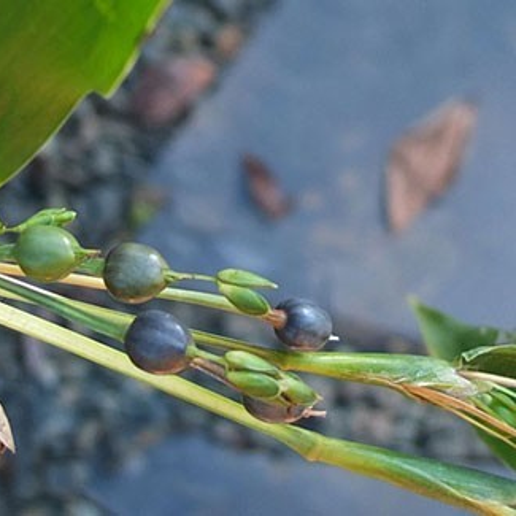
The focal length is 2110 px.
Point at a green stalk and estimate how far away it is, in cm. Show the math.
Location: (380, 369)
Edges: (267, 356), (475, 386)
Apparent size = sqrt((475 - 267)**2 + (386 - 356)**2) = 210 px
Physical size ~ 2.8 cm
Depth = focal length * physical size / apparent size = 2110 * 2.8 / 210 = 28.1 cm
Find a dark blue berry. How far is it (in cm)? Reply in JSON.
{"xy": [157, 343], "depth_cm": 27.8}
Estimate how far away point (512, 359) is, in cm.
30.4
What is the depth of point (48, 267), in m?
0.278
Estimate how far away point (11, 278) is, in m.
0.289
